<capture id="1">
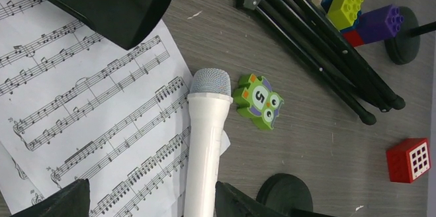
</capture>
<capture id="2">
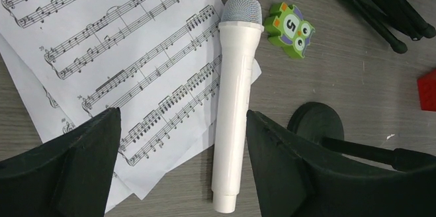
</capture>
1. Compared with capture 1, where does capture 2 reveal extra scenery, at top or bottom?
bottom
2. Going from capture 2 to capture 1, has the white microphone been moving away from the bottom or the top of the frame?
the top
